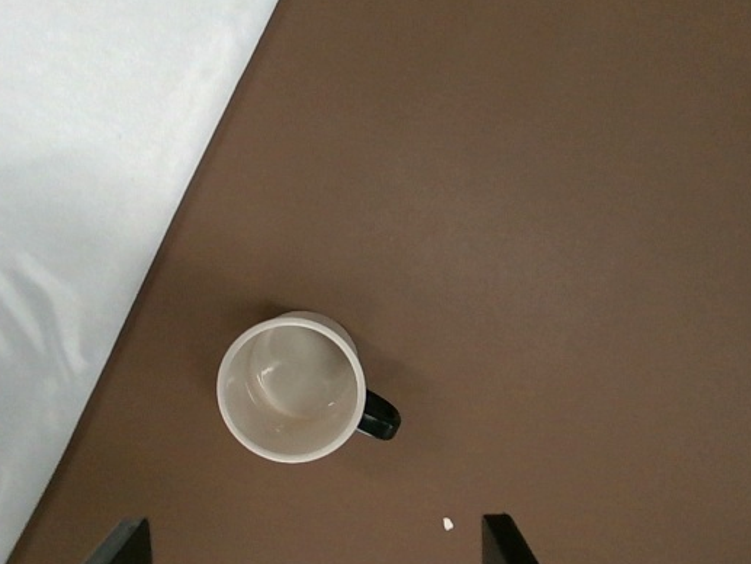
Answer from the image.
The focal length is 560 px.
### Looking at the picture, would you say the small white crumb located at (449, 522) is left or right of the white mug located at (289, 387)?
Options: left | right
right

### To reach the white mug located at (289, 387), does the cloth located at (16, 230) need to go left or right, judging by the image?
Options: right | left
right

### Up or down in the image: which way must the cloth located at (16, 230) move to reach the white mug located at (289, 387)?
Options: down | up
down

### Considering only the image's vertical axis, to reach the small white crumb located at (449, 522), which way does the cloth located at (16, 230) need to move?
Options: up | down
down

